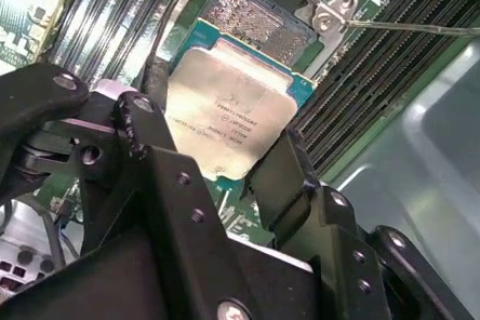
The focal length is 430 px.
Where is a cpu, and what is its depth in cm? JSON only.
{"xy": [235, 109], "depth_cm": 14.0}
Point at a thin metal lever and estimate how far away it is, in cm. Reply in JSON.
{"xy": [418, 29], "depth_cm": 19.6}
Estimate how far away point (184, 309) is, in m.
0.062
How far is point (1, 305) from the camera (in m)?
0.058
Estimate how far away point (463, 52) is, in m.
0.206
